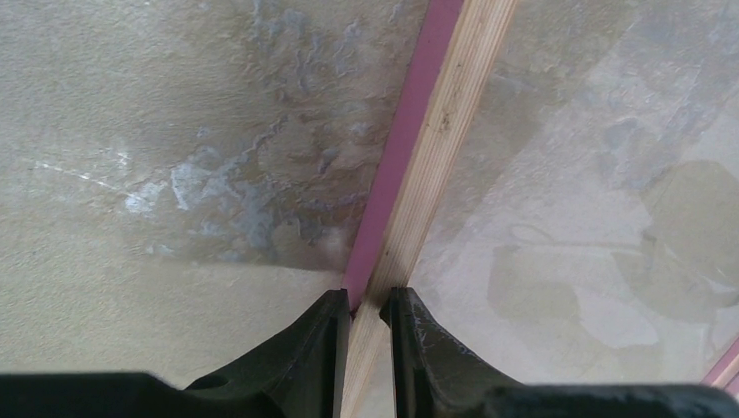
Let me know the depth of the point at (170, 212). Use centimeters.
about 13.3 centimeters
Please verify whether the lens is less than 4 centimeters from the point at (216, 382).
no
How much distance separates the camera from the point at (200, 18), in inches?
about 4.4 inches
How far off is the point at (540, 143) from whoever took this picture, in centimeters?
about 15.9 centimeters
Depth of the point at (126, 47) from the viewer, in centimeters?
about 11.0 centimeters
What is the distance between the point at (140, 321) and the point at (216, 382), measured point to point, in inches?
about 3.7 inches
